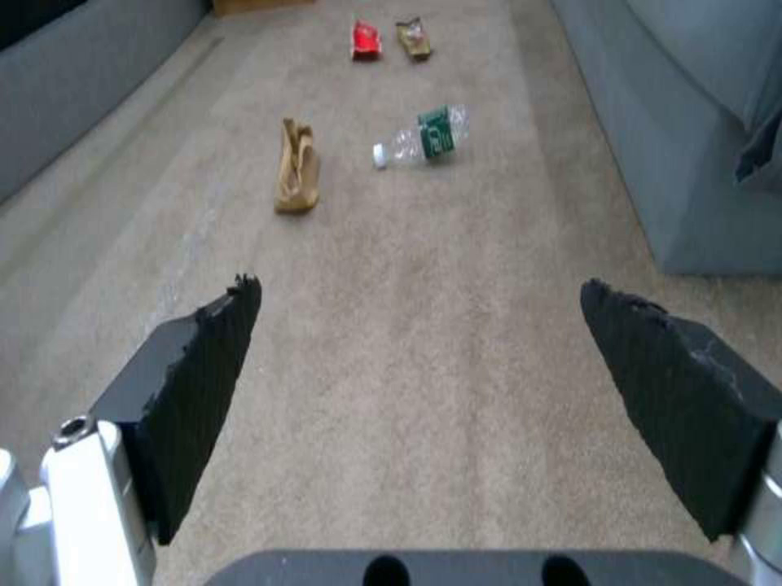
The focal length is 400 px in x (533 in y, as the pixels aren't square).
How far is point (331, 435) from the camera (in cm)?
44.6
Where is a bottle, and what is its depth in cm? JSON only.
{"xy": [441, 131], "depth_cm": 69.1}
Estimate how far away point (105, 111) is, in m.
1.080
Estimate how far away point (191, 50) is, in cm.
133.3
